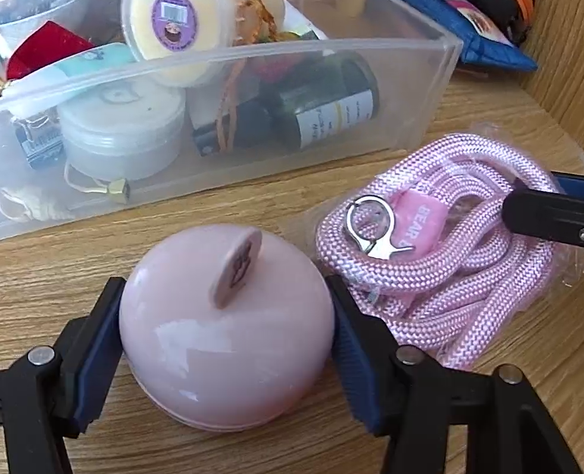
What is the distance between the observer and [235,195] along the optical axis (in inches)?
6.84

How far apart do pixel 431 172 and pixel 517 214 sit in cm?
4.2

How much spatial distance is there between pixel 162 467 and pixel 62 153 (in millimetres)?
117

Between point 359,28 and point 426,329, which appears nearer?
point 426,329

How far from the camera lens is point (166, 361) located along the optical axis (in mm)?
81

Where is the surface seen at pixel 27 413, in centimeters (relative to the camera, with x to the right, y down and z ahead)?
(-4.9, 3.7, 5.1)

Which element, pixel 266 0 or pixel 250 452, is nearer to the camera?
pixel 250 452

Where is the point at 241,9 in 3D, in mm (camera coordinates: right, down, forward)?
(-17, -92, 126)

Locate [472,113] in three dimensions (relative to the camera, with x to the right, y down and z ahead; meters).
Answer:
(0.154, -0.095, 0.265)

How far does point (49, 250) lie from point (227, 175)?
90mm

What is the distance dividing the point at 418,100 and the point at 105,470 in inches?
8.44

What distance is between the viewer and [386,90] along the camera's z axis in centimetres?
15.9

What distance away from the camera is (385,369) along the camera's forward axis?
81 mm

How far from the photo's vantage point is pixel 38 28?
17.8 centimetres

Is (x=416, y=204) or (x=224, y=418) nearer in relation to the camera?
(x=224, y=418)

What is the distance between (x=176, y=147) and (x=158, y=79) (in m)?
0.035

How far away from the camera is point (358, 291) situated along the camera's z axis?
0.132m

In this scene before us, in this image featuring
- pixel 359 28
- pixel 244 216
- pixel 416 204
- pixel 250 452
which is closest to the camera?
pixel 250 452

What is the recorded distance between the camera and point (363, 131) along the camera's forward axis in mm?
180

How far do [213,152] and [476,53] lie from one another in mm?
242

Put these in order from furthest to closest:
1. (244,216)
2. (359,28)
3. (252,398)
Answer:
(359,28)
(244,216)
(252,398)

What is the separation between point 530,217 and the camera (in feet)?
0.418

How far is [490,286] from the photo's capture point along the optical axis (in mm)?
130
